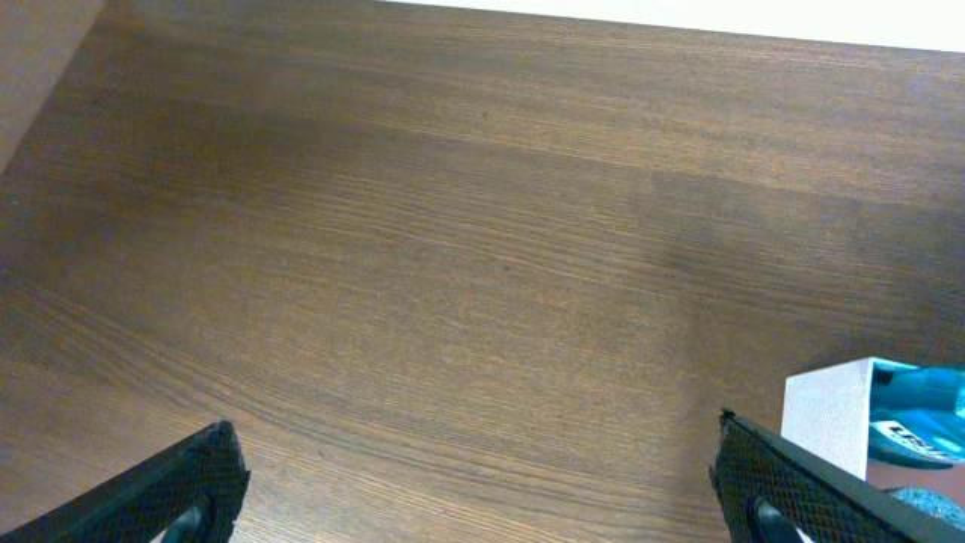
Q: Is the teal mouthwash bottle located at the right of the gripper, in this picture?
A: Yes
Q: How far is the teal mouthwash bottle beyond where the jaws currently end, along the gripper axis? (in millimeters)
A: Approx. 99 mm
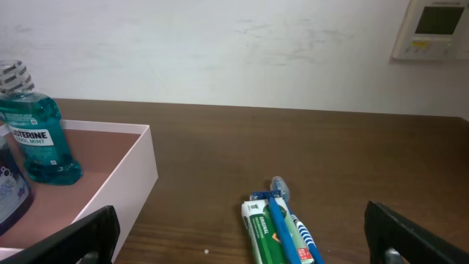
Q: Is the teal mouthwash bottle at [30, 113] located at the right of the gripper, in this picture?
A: No
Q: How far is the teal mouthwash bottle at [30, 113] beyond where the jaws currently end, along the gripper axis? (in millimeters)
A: Approx. 194 mm
